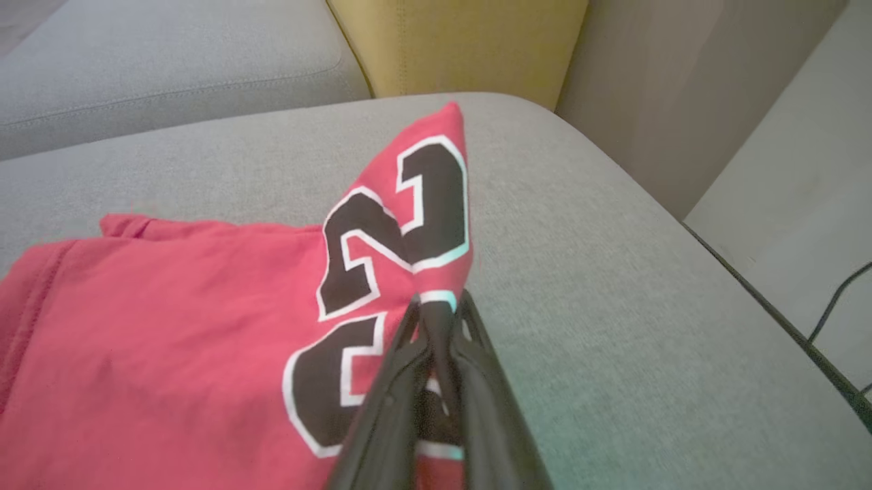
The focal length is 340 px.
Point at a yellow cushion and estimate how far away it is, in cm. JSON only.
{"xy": [431, 45], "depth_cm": 44.6}
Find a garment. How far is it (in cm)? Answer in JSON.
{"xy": [198, 332], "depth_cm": 12.4}
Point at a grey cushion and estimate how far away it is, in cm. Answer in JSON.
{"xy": [676, 399], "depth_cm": 16.7}
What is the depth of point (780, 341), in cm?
19.1
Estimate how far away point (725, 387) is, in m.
0.173
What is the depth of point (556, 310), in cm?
19.1
